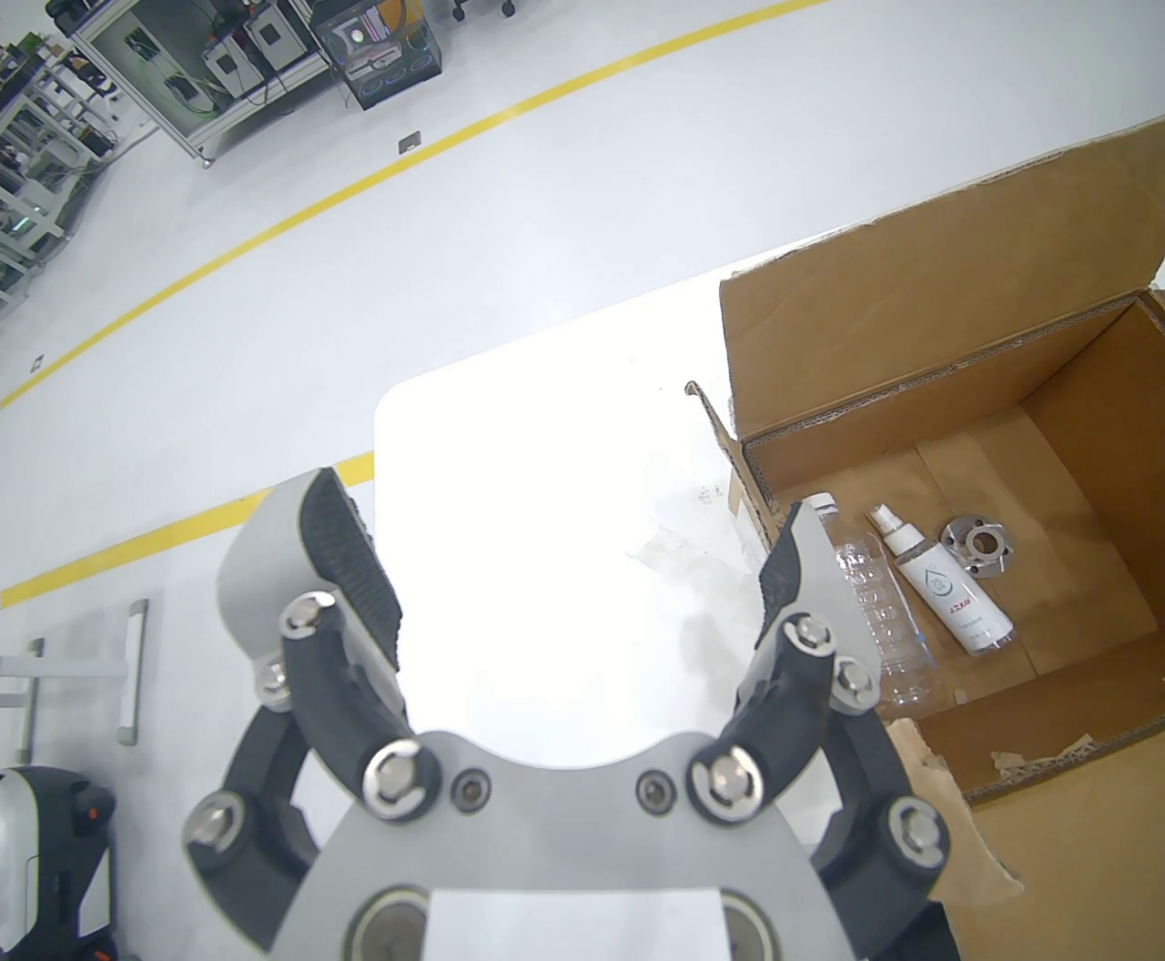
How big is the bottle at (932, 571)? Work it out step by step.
True span ≈ 13.9 cm
Opposite edges: (876, 508), (998, 647)
Span in the image = √((998 − 876)² + (647 − 508)²) = 185 px
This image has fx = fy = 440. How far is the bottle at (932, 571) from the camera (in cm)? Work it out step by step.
Depth = focal length × true span / span in the image = 440 × 13.9 / 185 = 33.1 cm
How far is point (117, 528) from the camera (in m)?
1.635
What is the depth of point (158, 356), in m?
1.951
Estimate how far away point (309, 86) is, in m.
2.491
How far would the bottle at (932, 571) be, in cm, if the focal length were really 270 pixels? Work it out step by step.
Depth = focal length × true span / span in the image = 270 × 13.9 / 185 = 20.3 cm
